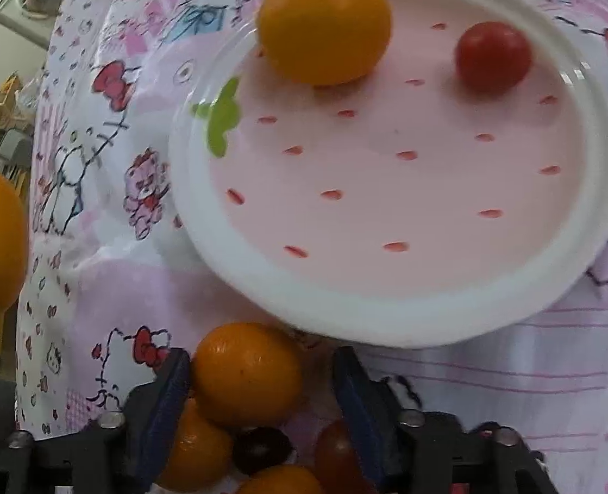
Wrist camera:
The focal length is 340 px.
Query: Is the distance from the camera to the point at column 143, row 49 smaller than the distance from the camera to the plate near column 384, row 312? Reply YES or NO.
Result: NO
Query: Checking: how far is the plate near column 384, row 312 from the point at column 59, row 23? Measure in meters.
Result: about 0.437 m
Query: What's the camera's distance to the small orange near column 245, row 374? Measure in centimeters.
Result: about 10.0 cm
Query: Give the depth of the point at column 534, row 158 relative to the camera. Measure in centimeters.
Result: about 10.9 cm
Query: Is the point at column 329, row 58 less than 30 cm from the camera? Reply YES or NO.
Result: YES
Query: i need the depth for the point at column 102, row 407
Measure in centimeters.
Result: about 14.2 cm
